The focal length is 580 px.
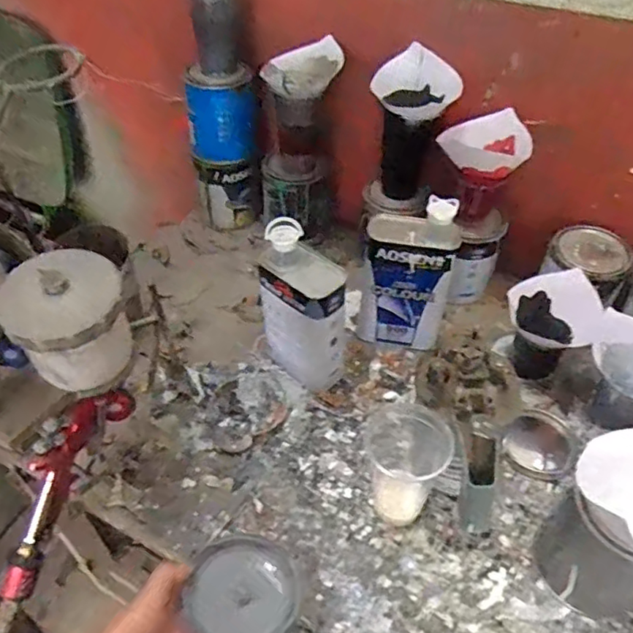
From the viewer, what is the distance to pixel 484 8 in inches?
28.02

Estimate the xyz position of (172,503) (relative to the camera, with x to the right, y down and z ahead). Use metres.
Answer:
(-0.168, 0.218, 0.675)

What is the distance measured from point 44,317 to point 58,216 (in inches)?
37.01

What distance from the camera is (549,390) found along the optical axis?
30.57 inches

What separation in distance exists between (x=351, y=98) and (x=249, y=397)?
45.5cm

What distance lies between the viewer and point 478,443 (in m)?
0.563

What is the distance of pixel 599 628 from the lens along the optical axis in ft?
1.872

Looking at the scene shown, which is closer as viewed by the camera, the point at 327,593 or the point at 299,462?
the point at 327,593

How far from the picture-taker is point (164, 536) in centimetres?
64.7

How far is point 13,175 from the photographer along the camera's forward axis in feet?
3.958

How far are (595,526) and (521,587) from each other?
130 millimetres

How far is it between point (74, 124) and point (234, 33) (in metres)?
0.502

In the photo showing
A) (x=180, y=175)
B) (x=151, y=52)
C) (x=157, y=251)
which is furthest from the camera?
(x=180, y=175)

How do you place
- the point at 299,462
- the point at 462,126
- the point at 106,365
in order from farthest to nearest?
the point at 462,126
the point at 299,462
the point at 106,365

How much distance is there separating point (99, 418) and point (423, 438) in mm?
373

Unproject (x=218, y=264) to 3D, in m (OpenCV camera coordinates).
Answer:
(-0.166, -0.088, 0.980)

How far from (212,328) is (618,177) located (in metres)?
0.597

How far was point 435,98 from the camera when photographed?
0.774m

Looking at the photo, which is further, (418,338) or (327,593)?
(418,338)

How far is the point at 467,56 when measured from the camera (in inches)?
29.52

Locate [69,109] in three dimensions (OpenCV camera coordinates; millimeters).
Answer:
(-484, -406, 1137)

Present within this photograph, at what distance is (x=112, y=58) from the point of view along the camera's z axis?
1.151 m

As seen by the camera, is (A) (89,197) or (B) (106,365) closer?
(B) (106,365)
